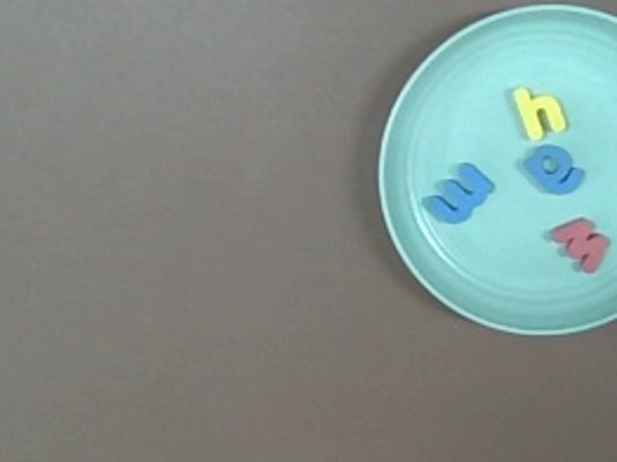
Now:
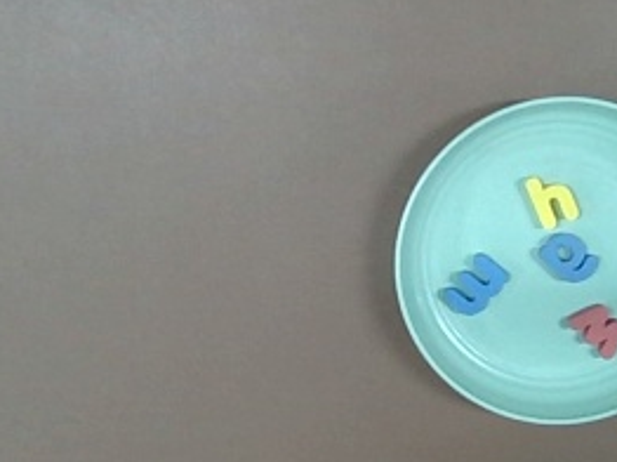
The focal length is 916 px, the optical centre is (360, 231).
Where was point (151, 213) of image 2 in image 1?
[143, 111]
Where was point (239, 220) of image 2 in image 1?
[228, 121]
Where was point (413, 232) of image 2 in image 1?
[398, 138]
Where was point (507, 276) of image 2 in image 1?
[492, 187]
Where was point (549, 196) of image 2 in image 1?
[537, 107]
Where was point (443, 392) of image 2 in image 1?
[425, 300]
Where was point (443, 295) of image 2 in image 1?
[428, 203]
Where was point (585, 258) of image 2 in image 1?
[570, 171]
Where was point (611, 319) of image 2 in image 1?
[594, 233]
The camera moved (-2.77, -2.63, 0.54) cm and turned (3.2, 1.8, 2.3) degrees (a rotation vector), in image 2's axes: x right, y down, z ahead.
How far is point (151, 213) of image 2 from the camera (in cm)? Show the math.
In image 1: (143, 111)
Lens distortion: small
With the camera's turn undone = (143, 111) rotated by (-3.2, -1.8, -2.3) degrees = (110, 171)
Parallax in y = 171 - 213 = -42 px
Pixels from centre = 171 - 231 = -60 px
Depth = (focal length * move down - pixels from centre * move ahead) / parallax = (916 * (-2.63) - (-60) * 0.54) / (-42) = (-2409.08 - (-32.4)) / (-42) = -2376.68 / (-42) = 56.6 cm
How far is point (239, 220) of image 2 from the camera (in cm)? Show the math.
In image 1: (228, 121)
Lens distortion: small
With the camera's turn undone = (228, 121) rotated by (-3.2, -1.8, -2.3) degrees = (196, 178)
Parallax in x = 196 - 239 = -43 px
Pixels from centre = 196 - 360 = -164 px
Depth = (focal length * move right - pixels from centre * move ahead) / parallax = (916 * (-2.77) - (-164) * 0.54) / (-43) = (-2537.32 - (-88.56)) / (-43) = -2448.76 / (-43) = 56.9 cm
